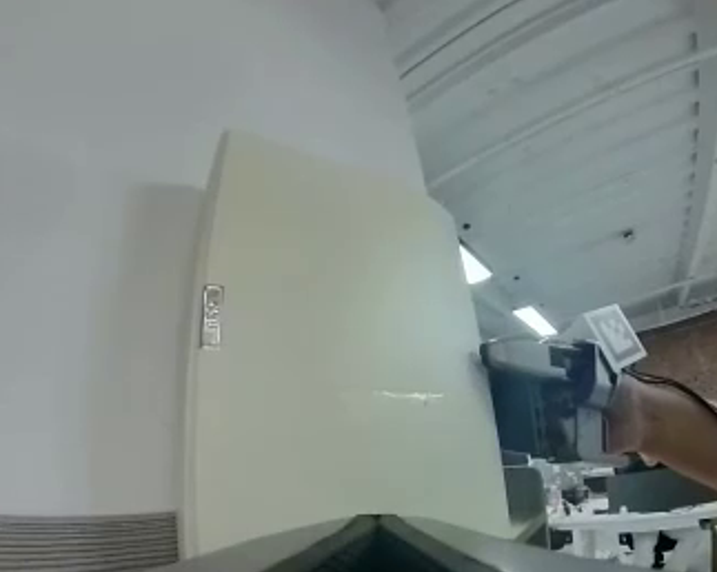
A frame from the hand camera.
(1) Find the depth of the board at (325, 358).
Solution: 0.188 meters.
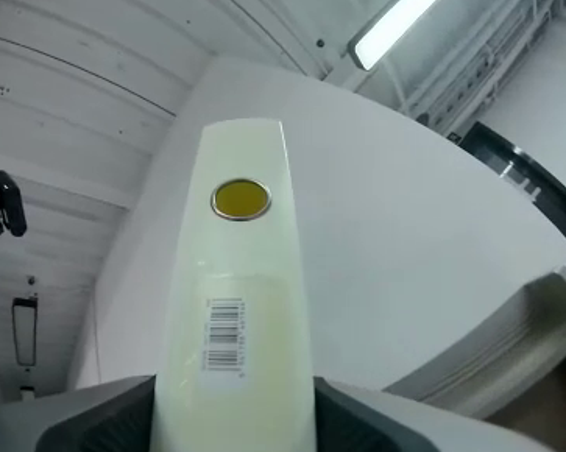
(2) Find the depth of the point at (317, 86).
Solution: 0.630 meters.
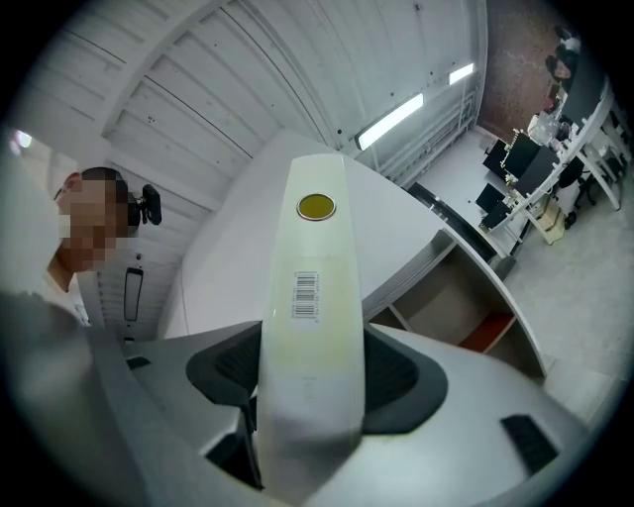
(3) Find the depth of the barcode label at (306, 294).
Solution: 0.089 meters.
